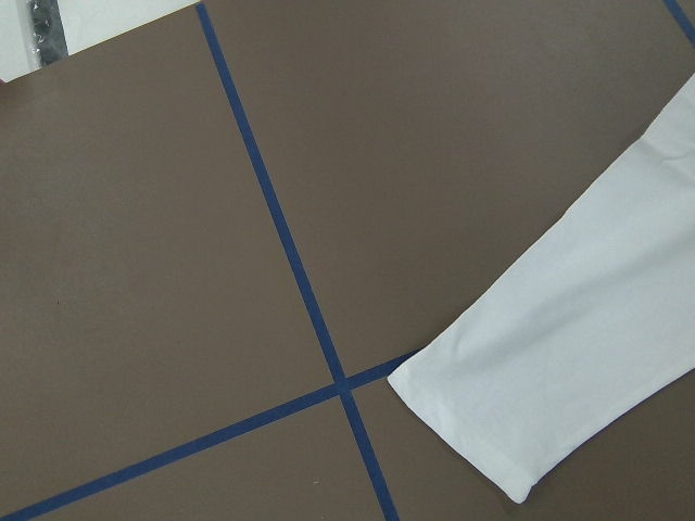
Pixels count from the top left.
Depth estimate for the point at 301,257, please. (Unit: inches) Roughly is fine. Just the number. 17
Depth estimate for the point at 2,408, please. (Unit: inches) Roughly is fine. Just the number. 17
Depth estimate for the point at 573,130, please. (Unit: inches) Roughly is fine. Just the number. 17
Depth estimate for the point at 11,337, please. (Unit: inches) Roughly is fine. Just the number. 17
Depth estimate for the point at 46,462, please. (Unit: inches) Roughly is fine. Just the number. 16
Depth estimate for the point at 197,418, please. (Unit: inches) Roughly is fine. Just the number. 16
